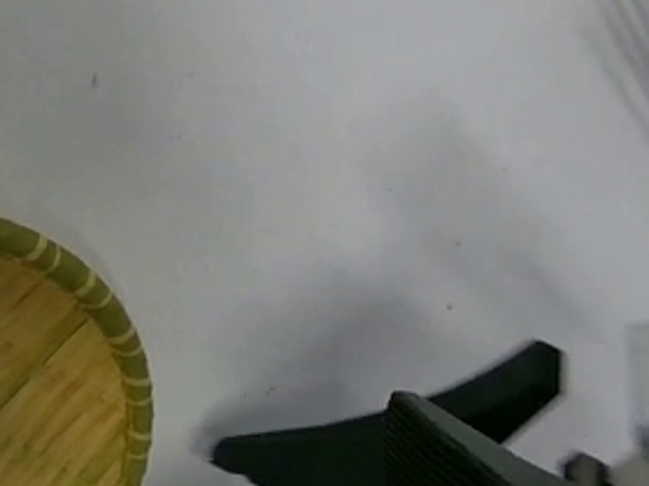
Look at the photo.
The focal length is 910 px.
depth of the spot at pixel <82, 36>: 9.9 in
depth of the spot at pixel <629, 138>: 17.6 in
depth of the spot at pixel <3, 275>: 9.6 in
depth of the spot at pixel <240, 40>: 11.3 in
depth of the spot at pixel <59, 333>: 10.4 in
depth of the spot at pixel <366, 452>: 12.3 in
